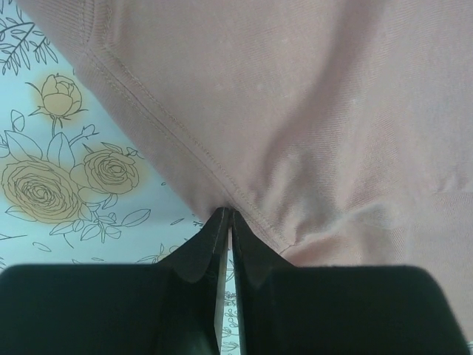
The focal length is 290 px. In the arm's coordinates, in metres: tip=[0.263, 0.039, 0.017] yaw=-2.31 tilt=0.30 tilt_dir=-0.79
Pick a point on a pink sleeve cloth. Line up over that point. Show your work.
Pink sleeve cloth: pixel (315, 116)
Spot straight below the gripper: (228, 209)
Error right in the image ~ 0.037 m
Error up in the image ~ 0.053 m
Image right, in the arm's axes = (cos(yaw), sin(yaw)) = (cos(-2.31), sin(-2.31)) = (-0.674, -0.739)
Image up, in the arm's axes = (-sin(yaw), cos(yaw)) = (0.739, -0.674)
Move = error right * image right + error up * image up = 0.037 * (-0.674, -0.739) + 0.053 * (0.739, -0.674) = (0.014, -0.063) m
Goal = tip + move = (0.263, 0.039) + (0.014, -0.063) = (0.277, -0.024) m
Distance to move = sqrt(0.014**2 + (-0.063)**2) = 0.065 m
Lined up before the move (within 0.02 m)? 0.065 >= 0.02, so no
